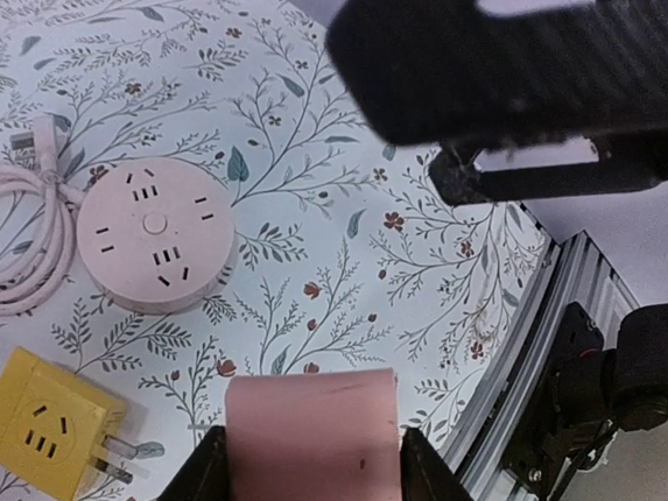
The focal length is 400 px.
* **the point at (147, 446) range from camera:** 20 centimetres
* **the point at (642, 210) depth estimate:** 38 centimetres
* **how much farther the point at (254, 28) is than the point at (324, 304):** 9 centimetres
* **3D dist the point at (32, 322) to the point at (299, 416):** 21 centimetres
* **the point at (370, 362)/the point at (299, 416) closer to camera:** the point at (299, 416)
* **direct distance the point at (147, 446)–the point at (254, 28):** 39 centimetres
